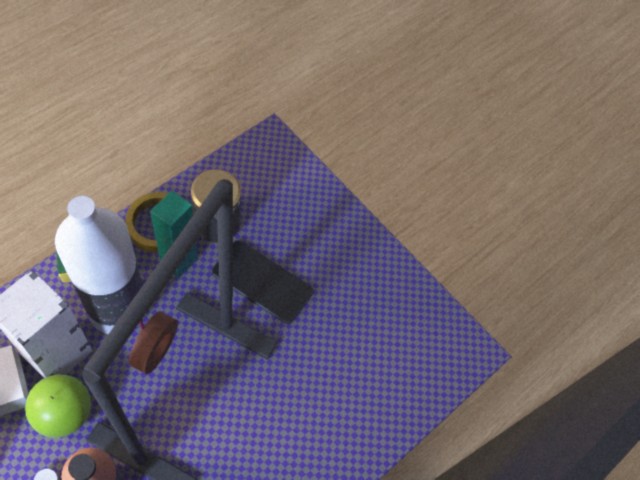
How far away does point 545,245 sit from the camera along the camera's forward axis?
7.090ft

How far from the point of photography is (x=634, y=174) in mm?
2308

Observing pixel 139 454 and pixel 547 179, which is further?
pixel 547 179

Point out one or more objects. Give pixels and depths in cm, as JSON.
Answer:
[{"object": "box", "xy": [42, 326], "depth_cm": 92.4}, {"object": "phone", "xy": [267, 283], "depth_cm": 117.1}]

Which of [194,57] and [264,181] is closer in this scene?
[264,181]

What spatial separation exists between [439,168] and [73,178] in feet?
3.46

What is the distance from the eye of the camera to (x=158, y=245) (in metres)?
1.11

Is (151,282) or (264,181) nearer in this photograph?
(151,282)

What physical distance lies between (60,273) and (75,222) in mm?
278

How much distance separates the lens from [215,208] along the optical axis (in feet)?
2.47

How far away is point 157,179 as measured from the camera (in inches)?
83.65

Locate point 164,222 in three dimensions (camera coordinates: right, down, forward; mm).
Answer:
(-210, -24, 1015)

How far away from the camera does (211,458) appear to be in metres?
1.05

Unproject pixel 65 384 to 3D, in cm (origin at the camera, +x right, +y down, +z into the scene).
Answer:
(-34.0, 19.3, 100.6)

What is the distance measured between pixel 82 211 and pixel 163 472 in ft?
1.28

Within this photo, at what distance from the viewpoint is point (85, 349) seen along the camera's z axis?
107.7 centimetres

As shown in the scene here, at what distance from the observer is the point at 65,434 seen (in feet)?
3.30

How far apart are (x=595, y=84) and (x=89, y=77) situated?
63.11 inches
